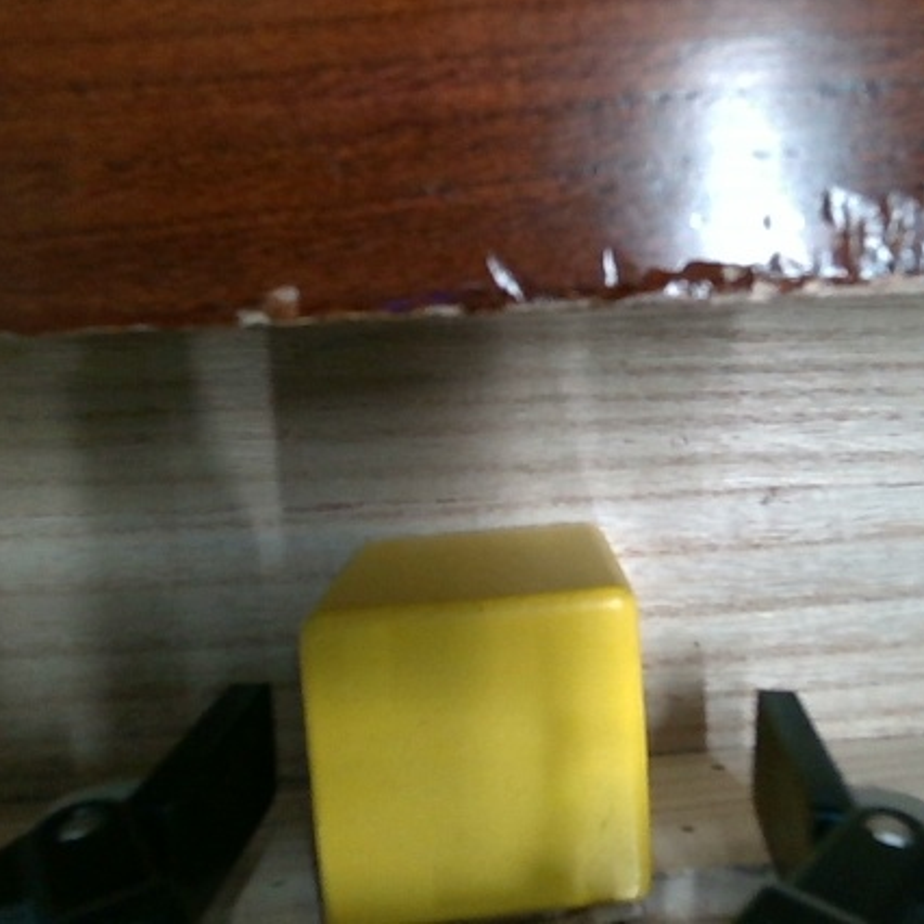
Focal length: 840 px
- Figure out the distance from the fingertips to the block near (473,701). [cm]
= 4.7
